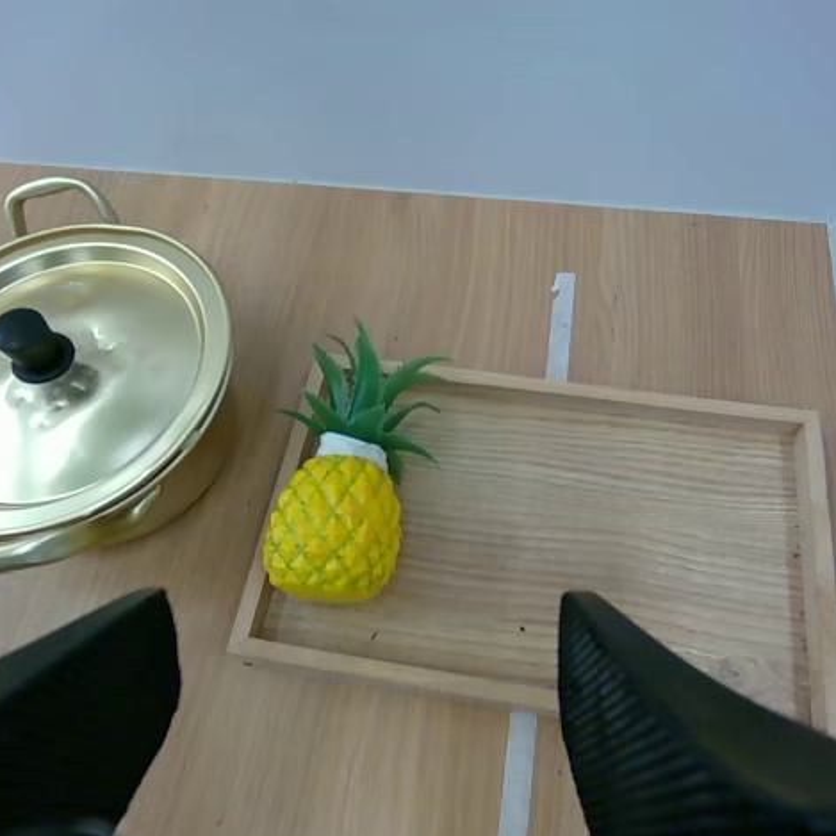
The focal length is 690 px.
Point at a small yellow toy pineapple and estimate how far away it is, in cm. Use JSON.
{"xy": [334, 530], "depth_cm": 28.0}
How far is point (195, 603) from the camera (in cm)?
33.8
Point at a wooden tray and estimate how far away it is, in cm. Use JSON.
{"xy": [672, 517], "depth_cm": 33.6}
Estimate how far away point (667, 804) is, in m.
0.072
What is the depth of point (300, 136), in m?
0.432
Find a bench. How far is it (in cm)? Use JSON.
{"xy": [672, 303], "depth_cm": 40.5}
